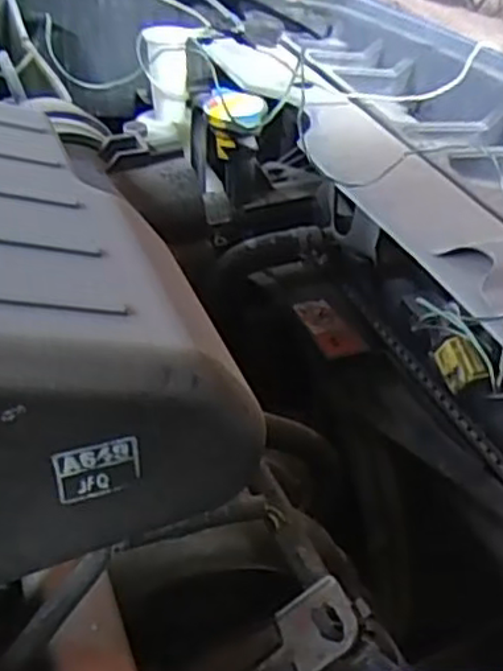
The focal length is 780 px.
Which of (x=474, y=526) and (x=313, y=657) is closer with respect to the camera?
(x=313, y=657)

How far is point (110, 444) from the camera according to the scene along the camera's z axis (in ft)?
0.64

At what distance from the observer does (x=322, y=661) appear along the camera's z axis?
250 mm

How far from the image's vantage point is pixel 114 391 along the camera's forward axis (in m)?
0.19

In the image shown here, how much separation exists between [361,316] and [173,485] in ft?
1.16

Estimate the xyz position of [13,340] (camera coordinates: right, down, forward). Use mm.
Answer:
(-55, 1, 180)

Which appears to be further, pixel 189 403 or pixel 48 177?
pixel 48 177

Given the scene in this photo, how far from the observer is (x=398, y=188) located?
46.6 centimetres

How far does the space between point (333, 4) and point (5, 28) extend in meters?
0.34

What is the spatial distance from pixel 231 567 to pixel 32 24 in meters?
0.64

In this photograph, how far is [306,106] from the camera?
0.57m

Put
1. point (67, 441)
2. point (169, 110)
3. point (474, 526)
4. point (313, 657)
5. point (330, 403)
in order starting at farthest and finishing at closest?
point (169, 110)
point (330, 403)
point (474, 526)
point (313, 657)
point (67, 441)

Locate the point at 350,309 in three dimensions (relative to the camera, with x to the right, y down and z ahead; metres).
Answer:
(0.070, -0.017, 0.554)

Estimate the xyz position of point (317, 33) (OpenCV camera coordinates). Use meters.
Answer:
(0.061, -0.278, 0.747)

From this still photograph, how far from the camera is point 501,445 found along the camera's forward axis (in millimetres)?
436

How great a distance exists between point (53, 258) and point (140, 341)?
0.04 m

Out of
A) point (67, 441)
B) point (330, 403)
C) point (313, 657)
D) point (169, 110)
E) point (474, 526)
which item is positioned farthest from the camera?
point (169, 110)

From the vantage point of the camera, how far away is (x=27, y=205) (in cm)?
23.3

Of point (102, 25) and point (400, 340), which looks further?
point (102, 25)

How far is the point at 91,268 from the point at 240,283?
34.7 centimetres

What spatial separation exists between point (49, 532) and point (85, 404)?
0.146 ft

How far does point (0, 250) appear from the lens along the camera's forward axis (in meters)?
0.21

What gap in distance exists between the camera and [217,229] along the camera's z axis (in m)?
0.57
